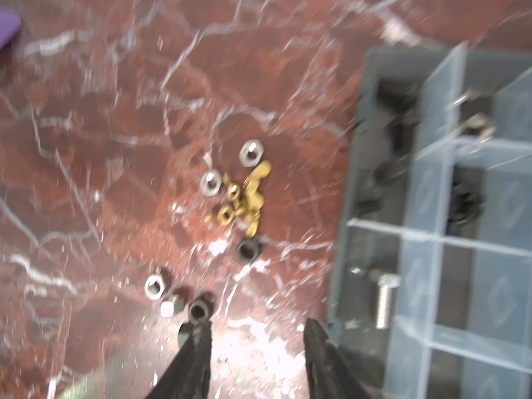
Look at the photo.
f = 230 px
Where should a robot be, left or right of the grey organizer box at (x=510, y=168), to push it away from the side edge of the picture it's nearest?
right
Is there more horizontal room between the grey organizer box at (x=510, y=168) and the right edge of the photo than between it and the left edge?
no
Splitting the image down the middle, would the left piece hold more or less of the silver screw at (x=388, y=280) than the right piece?
less
Gust hitting the silver screw at (x=388, y=280) on its centre-facing side: would it move right or left in the photo?
right
